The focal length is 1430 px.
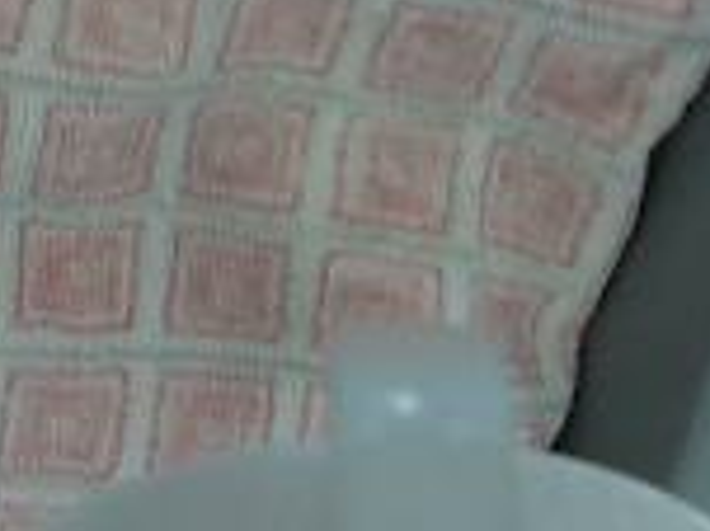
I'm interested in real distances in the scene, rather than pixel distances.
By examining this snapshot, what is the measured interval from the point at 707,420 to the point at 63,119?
0.098m

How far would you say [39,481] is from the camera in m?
0.213

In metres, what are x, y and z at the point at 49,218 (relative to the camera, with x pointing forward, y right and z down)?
(0.202, -0.043, -0.007)

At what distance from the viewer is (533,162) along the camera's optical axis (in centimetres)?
21.0

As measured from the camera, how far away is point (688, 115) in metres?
0.208

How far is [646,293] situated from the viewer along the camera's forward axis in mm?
215

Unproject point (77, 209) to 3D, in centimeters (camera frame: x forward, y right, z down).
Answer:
(20.2, -3.9, -0.8)

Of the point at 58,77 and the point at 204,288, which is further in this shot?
the point at 204,288

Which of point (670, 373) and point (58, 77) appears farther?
point (670, 373)

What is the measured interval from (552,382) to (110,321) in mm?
68

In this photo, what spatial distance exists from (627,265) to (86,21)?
0.089m

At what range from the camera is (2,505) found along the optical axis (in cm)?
21.3

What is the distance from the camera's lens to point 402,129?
20.7 centimetres

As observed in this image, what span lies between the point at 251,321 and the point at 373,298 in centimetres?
1.9

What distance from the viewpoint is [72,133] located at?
0.637 feet

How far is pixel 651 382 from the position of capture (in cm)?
21.4

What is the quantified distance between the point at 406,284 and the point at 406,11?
0.134 ft

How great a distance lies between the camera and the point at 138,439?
0.214 m

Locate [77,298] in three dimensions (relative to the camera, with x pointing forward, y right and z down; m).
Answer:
(0.207, -0.040, 0.005)
